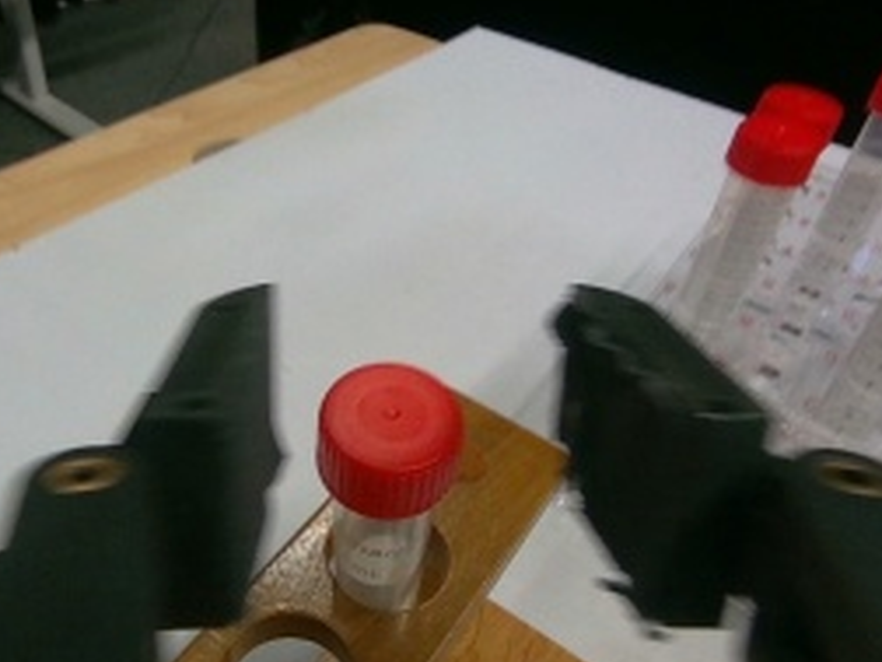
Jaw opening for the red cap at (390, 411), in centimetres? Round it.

About 2 cm

